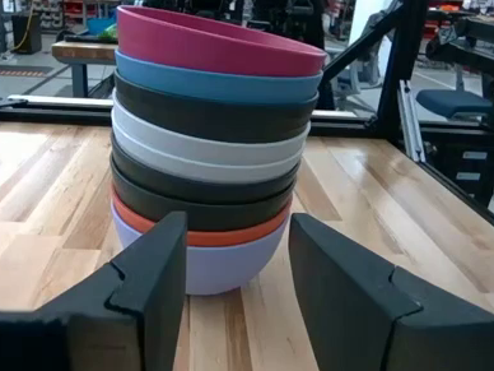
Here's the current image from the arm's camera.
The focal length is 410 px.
Compute the x-y correction (gripper frame, no approach) needed to point the gripper at the magenta bowl at x=163, y=37. A rough figure will do.
Left 3 centimeters; up 4 centimeters
How deep is the magenta bowl at x=163, y=37 relative to the fingertips, in the gripper's pointing direction? A rough figure will do.
13 centimeters
How far sideways must you move the gripper to be aligned with the light blue bowl at x=206, y=86? A rough figure will do.
Left 1 centimeter
How far does the camera sit from the light blue bowl at x=206, y=86? A rough figure will do.
23 centimeters
